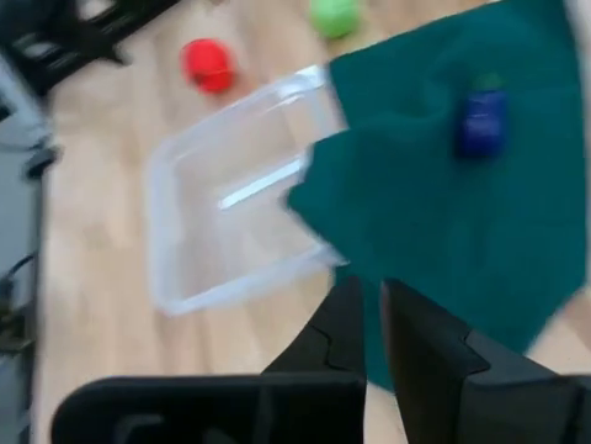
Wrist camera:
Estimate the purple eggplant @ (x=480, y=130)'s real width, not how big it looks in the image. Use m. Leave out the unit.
0.032
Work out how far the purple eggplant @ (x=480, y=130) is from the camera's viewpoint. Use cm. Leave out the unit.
29.4
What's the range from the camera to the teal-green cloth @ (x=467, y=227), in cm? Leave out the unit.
29.7
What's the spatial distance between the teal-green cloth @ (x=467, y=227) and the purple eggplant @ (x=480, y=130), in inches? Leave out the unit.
2.8
